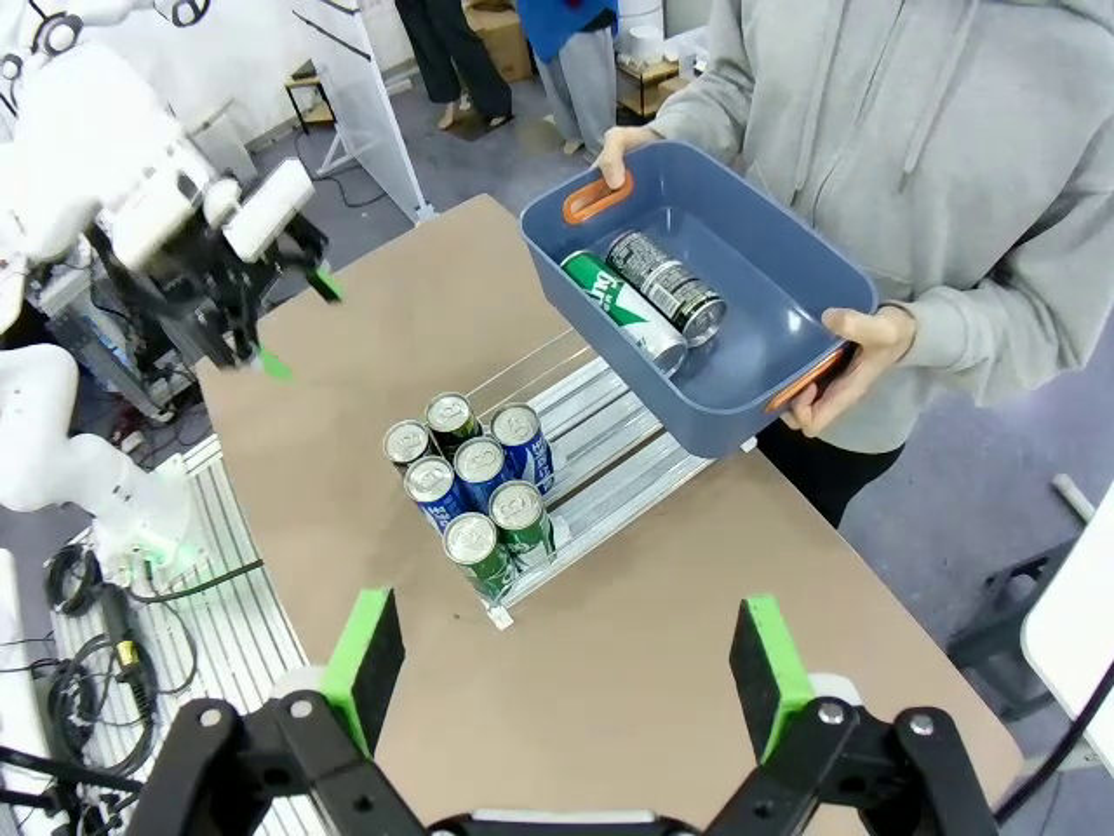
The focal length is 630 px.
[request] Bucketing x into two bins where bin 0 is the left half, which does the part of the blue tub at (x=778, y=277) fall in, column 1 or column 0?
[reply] column 1
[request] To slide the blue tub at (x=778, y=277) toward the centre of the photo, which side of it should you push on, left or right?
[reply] right
